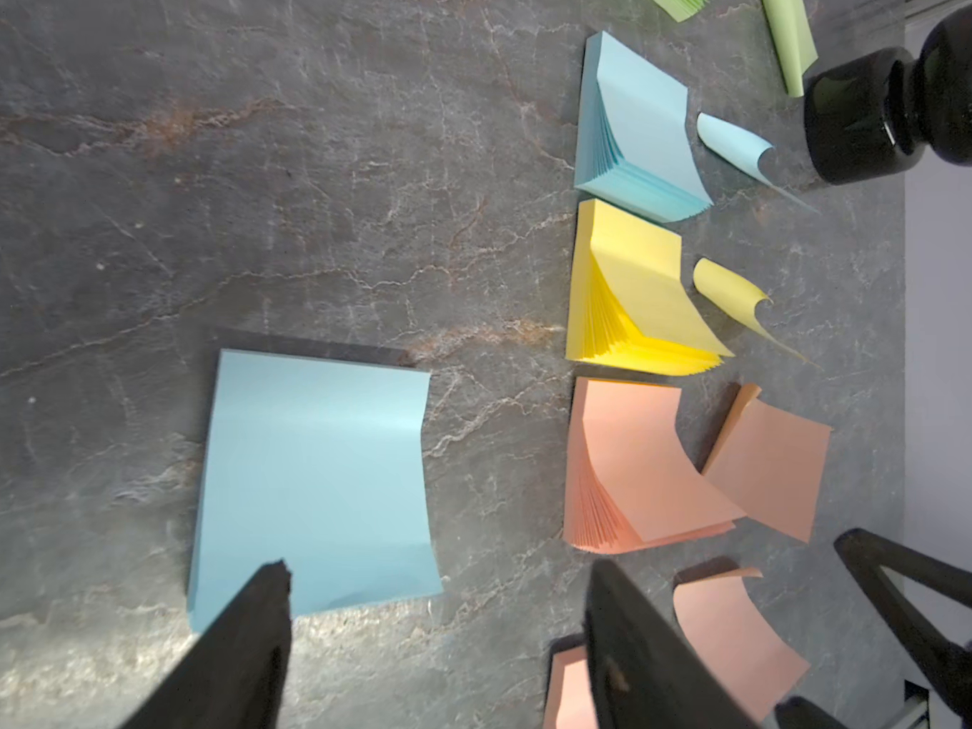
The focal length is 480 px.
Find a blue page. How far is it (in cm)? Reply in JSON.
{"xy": [314, 493], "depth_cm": 16.7}
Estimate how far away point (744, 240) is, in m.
0.34
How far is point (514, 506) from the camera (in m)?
0.22
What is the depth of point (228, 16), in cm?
16.5
